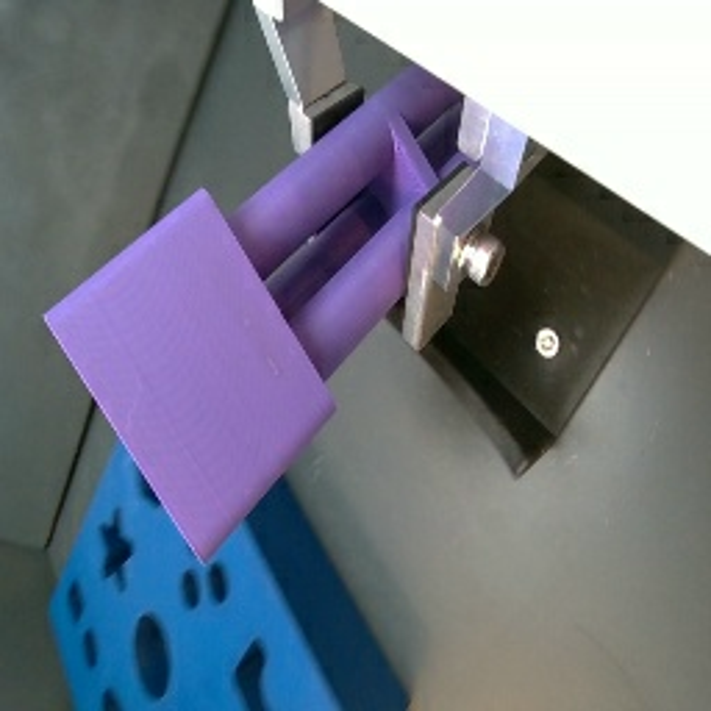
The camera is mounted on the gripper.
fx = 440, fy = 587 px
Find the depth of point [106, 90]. approx. 34.0 centimetres
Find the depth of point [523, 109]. approx. 7.4 centimetres
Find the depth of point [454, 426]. approx. 23.6 centimetres
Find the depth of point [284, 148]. approx. 30.6 centimetres
